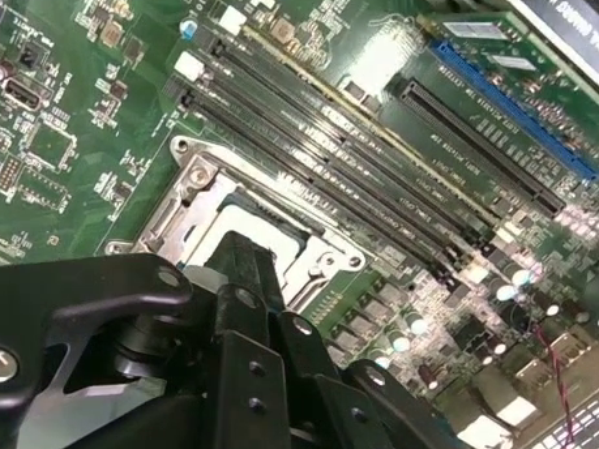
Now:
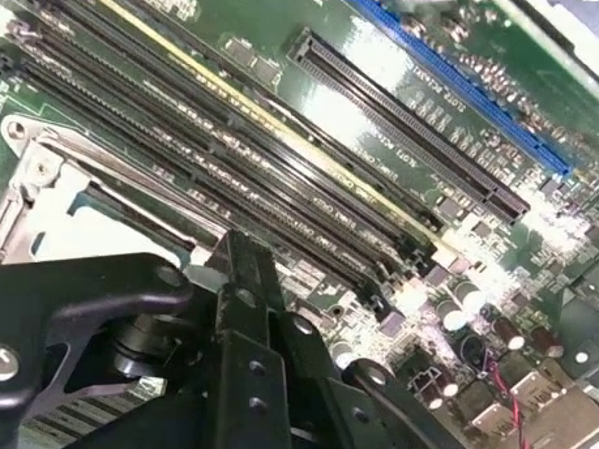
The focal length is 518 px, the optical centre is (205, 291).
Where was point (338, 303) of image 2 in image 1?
[413, 280]
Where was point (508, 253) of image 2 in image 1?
[546, 241]
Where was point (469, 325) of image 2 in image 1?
[513, 298]
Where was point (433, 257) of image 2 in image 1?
[493, 243]
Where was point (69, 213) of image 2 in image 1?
[218, 210]
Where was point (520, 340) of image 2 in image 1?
[555, 308]
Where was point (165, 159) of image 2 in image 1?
[292, 169]
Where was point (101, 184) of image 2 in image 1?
[244, 188]
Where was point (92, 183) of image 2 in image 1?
[238, 187]
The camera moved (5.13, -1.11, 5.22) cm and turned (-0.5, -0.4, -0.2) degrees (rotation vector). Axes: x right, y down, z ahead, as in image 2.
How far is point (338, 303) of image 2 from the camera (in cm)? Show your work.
In image 1: (413, 280)
Lens distortion: small
With the camera's turn undone = (413, 280) rotated by (0.5, 0.4, 0.2) degrees = (417, 276)
Shift in x = 417 - 338 = 79 px
Pixels from centre = 417 - 205 = 212 px
Depth = (focal length * move right - pixels from centre * move ahead) / shift = (518 * 5.13 - 212 * 5.22) / 79 = (2657.34 - 1106.64) / 79 = 1550.7 / 79 = 19.6 cm
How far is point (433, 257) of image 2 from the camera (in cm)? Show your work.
In image 1: (493, 243)
Lens distortion: small
With the camera's turn undone = (493, 243) rotated by (0.5, 0.4, 0.2) degrees = (498, 239)
Shift in x = 498 - 433 = 65 px
Pixels from centre = 498 - 205 = 293 px
Depth = (focal length * move right - pixels from centre * move ahead) / shift = (518 * 5.13 - 293 * 5.22) / 65 = (2657.34 - 1529.46) / 65 = 1127.88 / 65 = 17.4 cm
